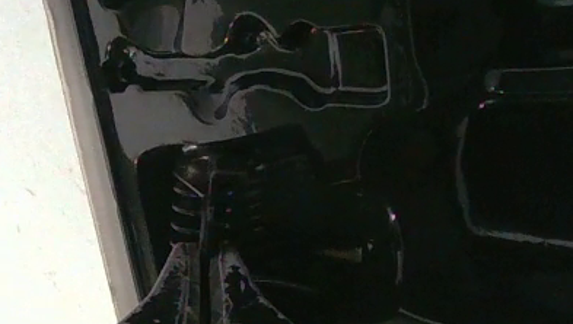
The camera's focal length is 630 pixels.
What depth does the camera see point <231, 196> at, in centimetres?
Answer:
15.1 centimetres.
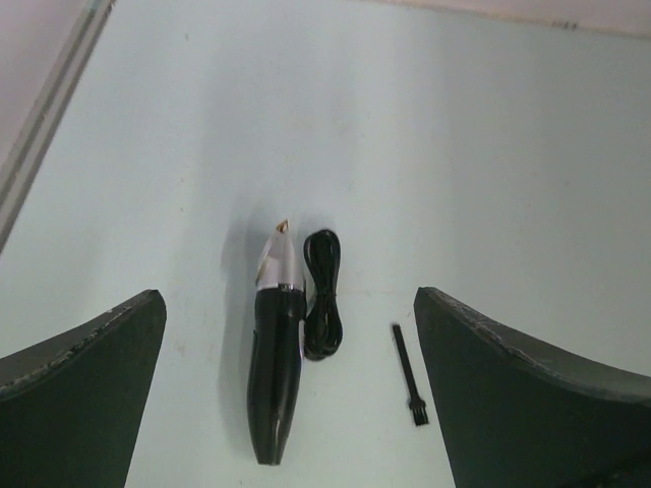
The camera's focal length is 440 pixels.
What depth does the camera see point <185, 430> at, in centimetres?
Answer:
31.4 centimetres.
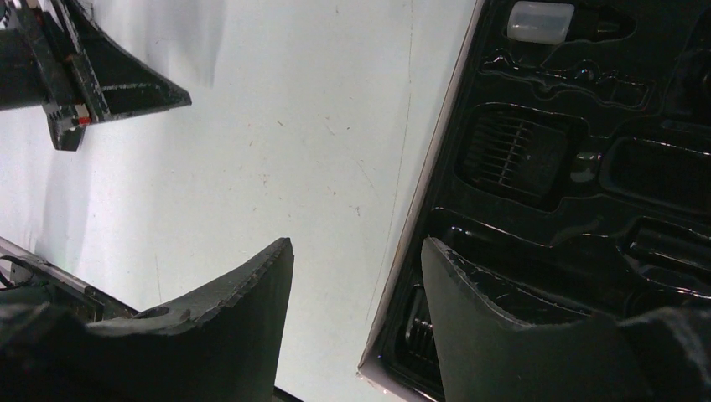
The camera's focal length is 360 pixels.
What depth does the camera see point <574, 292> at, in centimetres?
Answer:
19.5 centimetres.
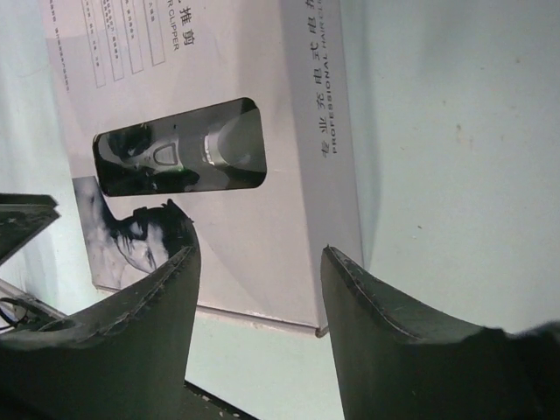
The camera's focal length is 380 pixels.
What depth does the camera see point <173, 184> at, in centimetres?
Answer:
22.3 centimetres.
